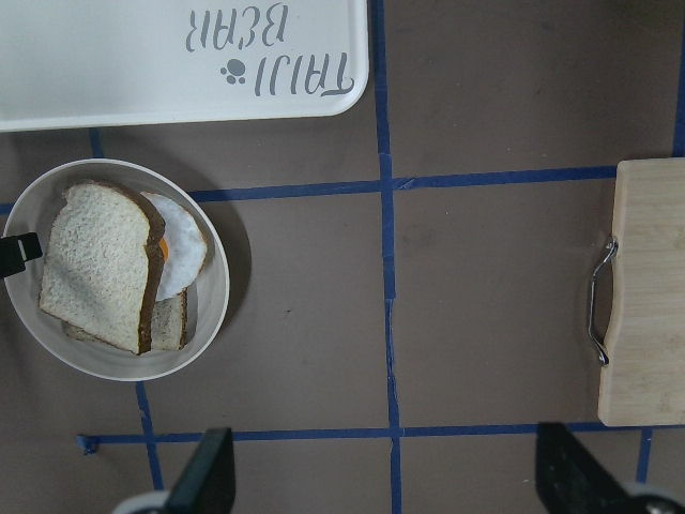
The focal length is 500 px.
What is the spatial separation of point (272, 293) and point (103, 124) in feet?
0.657

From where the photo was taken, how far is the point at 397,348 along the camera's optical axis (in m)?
0.458

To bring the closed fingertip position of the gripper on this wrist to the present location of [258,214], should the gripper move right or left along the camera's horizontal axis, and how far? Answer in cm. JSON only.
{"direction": "left", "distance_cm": 8.7}

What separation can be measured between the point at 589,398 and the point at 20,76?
22.52 inches

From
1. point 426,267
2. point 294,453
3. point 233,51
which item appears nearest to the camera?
point 233,51

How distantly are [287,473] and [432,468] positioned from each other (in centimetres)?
14.5

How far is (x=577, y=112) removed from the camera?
1.306ft

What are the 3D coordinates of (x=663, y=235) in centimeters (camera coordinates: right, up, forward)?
(26.0, 2.0, 40.4)

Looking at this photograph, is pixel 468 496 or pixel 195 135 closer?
pixel 195 135

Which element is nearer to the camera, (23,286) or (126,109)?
(126,109)

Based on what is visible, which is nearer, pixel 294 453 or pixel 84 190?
pixel 84 190

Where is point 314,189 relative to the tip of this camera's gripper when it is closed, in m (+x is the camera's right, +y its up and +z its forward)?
(-0.038, 0.118, 0.264)

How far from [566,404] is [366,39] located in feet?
1.209

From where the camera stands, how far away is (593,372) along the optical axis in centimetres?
45.4

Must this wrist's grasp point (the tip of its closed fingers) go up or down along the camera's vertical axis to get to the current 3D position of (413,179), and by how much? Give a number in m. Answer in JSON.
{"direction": "up", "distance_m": 0.125}

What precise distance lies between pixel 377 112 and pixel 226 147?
0.425 feet

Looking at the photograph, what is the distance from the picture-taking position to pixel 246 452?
0.494m

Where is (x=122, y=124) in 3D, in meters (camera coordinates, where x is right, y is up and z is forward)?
(-0.183, 0.111, 0.411)

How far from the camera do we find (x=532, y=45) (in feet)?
1.270

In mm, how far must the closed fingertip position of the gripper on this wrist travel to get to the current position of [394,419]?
332

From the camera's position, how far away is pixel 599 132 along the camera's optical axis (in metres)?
0.401

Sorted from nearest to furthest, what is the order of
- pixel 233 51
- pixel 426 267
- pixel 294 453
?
1. pixel 233 51
2. pixel 426 267
3. pixel 294 453

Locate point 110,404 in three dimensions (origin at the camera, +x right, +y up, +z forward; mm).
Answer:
(-230, -143, 489)

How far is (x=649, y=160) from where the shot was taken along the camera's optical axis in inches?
15.50

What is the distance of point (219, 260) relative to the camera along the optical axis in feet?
1.413

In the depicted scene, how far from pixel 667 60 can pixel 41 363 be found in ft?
2.004

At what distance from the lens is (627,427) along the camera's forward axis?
0.466m
